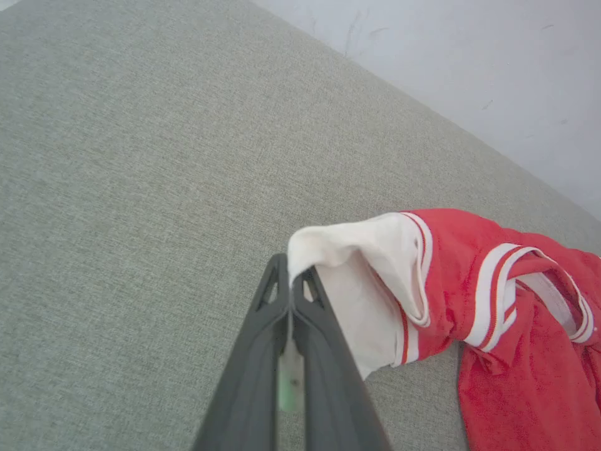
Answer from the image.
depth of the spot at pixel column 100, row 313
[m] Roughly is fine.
0.15 metres

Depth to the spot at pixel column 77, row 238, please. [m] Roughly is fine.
0.16 metres

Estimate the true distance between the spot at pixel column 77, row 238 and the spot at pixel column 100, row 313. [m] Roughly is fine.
0.04 metres

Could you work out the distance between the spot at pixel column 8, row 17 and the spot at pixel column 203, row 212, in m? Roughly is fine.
0.24 metres

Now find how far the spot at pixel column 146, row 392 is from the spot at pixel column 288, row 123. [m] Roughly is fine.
0.21 metres

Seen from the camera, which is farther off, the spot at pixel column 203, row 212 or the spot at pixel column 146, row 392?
the spot at pixel column 203, row 212

